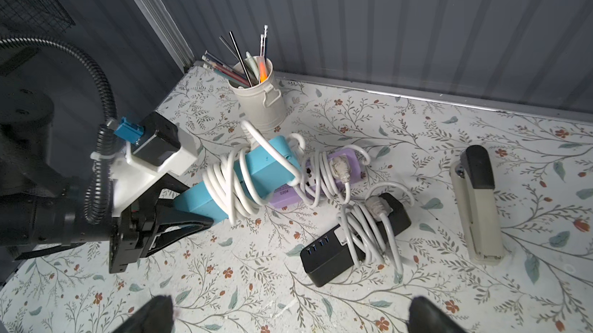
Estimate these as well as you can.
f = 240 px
[request] Suppose the picture is mirrored top-to-bottom. Is the stapler seen at (x=476, y=200) then to the left or right of the black power strip seen at (x=354, y=245)?
[1] right
[2] left
[reply] [1]
[request] From the camera's view, can you rule out the stapler seen at (x=476, y=200) being to the right of the pen cup seen at (x=258, y=103)?
[1] yes
[2] no
[reply] [2]
[request] Suppose the black power strip seen at (x=354, y=245) is rotated so it points at the pen cup seen at (x=258, y=103). Does it then point right or left in the camera's view?
[1] right
[2] left
[reply] [2]
